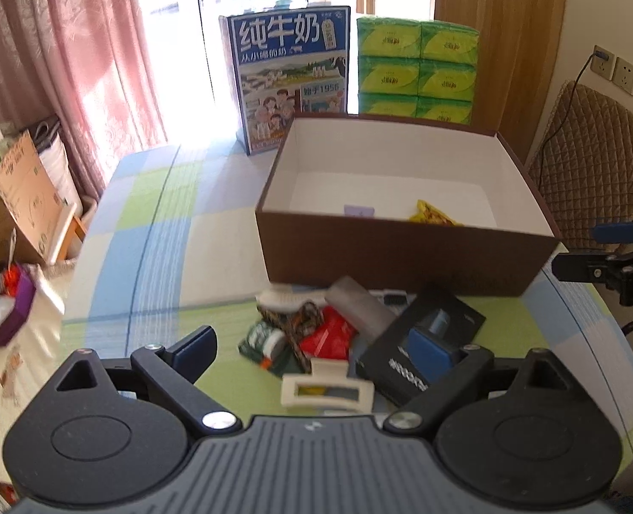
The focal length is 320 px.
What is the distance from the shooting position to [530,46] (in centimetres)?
61.0

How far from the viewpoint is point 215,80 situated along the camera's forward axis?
1.366 meters

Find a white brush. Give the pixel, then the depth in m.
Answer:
(290, 298), 0.369 m

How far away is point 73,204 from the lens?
1.081 metres

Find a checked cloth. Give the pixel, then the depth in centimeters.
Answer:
(158, 237), 45.6 centimeters

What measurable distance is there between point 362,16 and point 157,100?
1139 millimetres

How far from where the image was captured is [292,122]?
1.492ft

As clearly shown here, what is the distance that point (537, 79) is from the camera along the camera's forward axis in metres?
0.697

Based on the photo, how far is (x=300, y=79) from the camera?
523mm

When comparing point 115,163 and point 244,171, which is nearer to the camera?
point 244,171

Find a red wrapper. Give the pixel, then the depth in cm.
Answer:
[330,335], 32.0 cm

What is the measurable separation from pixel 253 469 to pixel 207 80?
1.681 m

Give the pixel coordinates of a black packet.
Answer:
[390, 355]

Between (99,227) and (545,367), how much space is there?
61.8 centimetres

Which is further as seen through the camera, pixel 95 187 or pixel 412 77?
pixel 95 187

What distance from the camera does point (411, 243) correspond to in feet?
1.027

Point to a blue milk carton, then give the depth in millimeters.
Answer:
(287, 79), 513 millimeters

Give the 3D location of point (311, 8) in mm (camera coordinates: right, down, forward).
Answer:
(-7, -428, 424)

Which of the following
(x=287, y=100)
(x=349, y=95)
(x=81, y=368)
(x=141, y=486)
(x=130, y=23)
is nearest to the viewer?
(x=141, y=486)

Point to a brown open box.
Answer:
[405, 254]

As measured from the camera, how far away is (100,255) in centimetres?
43.1

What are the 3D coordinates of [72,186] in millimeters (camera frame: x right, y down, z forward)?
(-1238, -356, 1230)

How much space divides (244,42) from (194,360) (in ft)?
1.669
